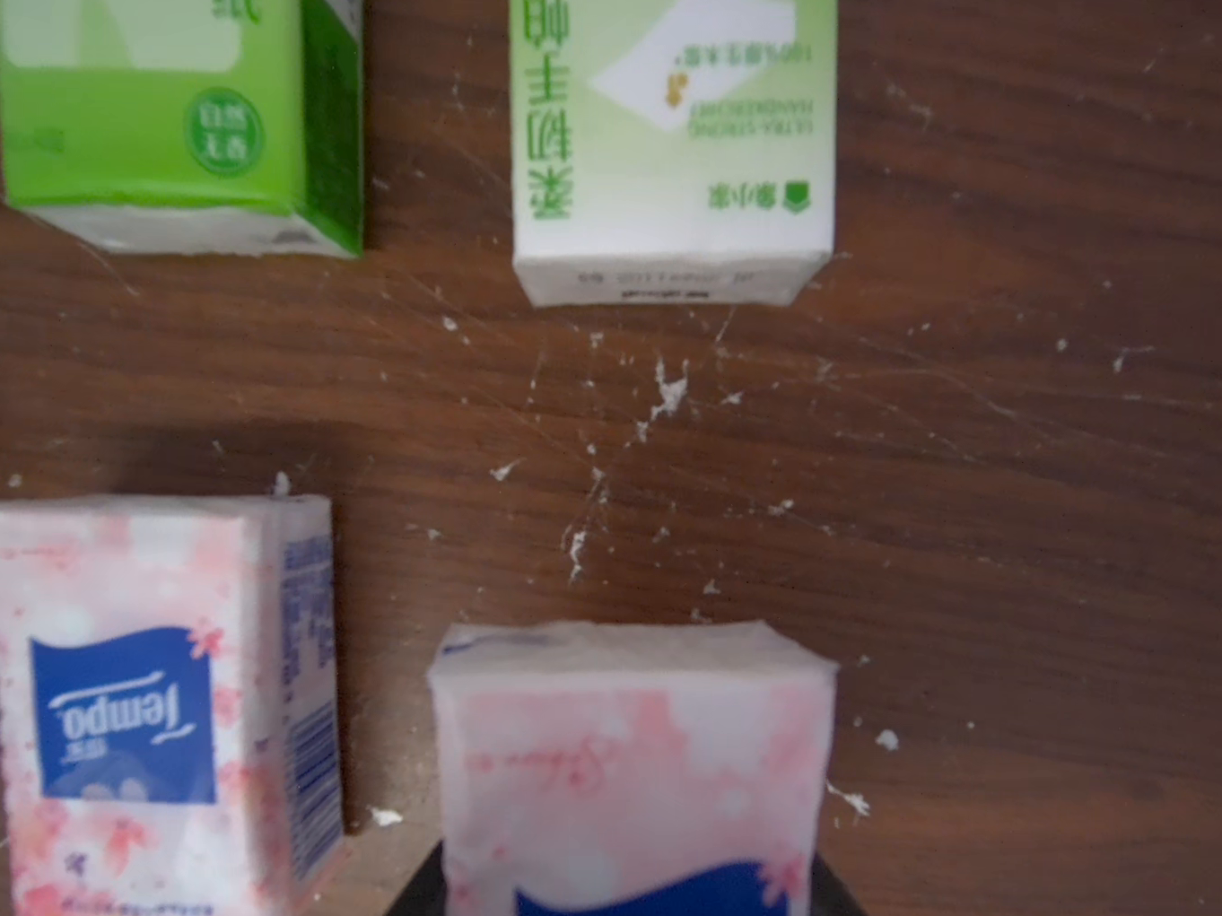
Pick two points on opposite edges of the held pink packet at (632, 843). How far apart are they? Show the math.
True span ≈ 4.4 cm
Edge pixels: (443, 843), (816, 843)
Span in pixels = 816 - 443 = 373 px
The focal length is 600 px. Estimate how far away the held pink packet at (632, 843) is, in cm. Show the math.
Distance from the camera = focal length × true span / span in pixels = 600 × 4.4 / 373 = 7.1 cm
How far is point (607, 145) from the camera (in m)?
0.10
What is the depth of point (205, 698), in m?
0.11
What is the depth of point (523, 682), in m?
0.07
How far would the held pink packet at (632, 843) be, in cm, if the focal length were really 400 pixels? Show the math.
Distance from the camera = focal length × true span / span in pixels = 400 × 4.4 / 373 = 4.7 cm
